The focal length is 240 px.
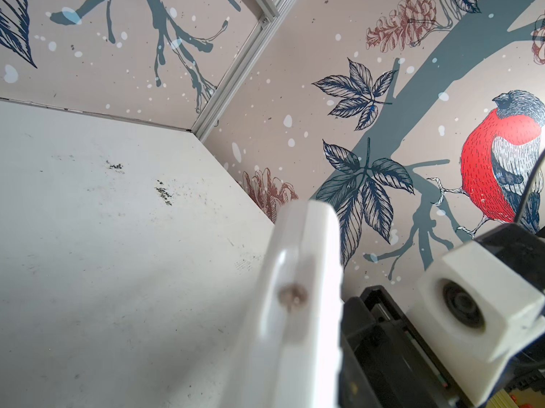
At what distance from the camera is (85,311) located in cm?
29.6

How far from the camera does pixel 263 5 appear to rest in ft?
2.062

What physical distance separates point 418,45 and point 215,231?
64.4 centimetres

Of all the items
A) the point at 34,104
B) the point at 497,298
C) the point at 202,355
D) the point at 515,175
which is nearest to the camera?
the point at 497,298

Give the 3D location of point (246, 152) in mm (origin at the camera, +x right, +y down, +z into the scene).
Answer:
(-83, -161, 820)

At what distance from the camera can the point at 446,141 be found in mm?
573

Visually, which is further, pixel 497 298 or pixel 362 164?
pixel 362 164

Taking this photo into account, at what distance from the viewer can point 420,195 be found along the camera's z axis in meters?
0.618

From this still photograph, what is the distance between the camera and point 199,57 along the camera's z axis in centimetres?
67.2

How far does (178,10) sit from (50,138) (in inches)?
14.01

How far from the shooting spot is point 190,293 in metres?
0.395

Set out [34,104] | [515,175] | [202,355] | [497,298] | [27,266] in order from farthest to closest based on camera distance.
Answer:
[515,175] > [34,104] > [202,355] > [27,266] > [497,298]

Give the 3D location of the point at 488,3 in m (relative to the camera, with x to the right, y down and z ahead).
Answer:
(0.491, -0.425, 0.496)

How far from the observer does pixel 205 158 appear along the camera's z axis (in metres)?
0.744

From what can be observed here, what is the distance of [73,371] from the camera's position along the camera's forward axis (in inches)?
10.04

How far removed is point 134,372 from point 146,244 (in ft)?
0.570

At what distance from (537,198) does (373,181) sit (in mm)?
379

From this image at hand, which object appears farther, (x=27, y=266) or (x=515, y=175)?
(x=515, y=175)

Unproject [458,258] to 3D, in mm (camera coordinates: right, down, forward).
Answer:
(75, 21, 91)

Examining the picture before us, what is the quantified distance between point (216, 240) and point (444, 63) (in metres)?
0.664

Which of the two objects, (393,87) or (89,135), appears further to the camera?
(393,87)

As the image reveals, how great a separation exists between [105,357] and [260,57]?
75.8 cm

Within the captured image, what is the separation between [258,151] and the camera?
0.800 m
